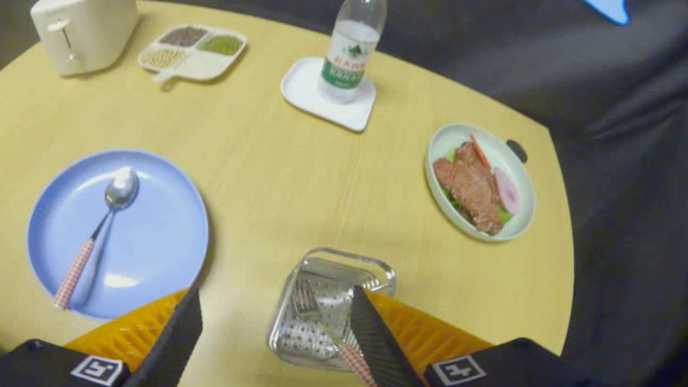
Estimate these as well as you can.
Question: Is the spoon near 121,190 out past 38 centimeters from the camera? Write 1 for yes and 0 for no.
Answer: 0

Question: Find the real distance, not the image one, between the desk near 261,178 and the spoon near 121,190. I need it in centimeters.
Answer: Looks like 16.6 centimeters.

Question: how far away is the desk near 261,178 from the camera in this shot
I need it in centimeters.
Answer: 36.2 centimeters or so.

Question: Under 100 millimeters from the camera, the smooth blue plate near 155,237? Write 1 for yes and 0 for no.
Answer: 0

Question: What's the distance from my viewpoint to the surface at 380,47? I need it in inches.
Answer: Looks like 23.9 inches.

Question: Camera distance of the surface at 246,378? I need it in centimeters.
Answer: About 24.8 centimeters from the camera.

